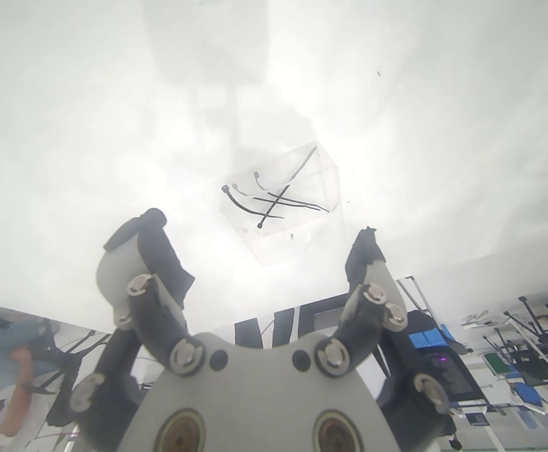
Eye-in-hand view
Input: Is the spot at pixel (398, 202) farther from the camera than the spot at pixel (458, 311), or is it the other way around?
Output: The spot at pixel (458, 311).
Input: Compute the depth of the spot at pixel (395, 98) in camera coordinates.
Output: 14.4 cm.
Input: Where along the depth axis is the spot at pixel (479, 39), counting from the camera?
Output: 12.3 cm.
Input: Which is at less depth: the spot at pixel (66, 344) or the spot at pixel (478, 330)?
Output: The spot at pixel (66, 344).
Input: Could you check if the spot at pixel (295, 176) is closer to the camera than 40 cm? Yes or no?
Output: Yes.
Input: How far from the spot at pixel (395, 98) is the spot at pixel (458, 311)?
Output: 362.4 cm.
